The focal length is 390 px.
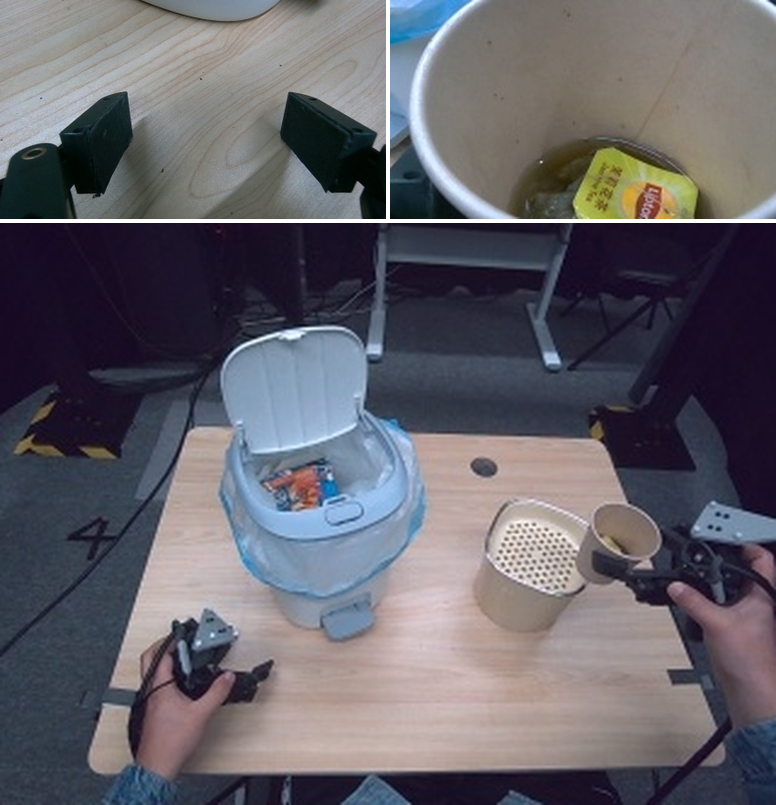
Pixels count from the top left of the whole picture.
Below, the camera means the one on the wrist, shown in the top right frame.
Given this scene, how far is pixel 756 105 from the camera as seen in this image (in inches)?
3.44

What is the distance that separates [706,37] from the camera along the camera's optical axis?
9.5 centimetres

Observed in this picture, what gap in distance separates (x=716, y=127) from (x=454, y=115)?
67mm

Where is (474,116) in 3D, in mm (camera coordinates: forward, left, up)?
(89, 25, -2)

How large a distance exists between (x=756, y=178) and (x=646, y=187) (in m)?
0.05

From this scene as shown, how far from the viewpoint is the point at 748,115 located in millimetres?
91

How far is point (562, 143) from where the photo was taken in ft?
0.48

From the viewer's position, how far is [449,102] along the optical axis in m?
0.08

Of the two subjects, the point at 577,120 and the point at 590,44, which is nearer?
the point at 590,44

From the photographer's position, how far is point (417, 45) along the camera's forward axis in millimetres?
304

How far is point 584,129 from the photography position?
0.15 metres

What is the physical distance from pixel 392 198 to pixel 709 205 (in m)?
0.09

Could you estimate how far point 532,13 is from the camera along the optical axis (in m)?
0.09

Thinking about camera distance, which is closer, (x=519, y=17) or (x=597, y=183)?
(x=519, y=17)

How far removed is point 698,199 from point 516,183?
0.06m

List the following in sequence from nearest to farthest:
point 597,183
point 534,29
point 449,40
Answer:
point 449,40 < point 534,29 < point 597,183

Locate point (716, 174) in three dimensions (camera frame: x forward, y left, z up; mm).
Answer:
(113, -38, -18)
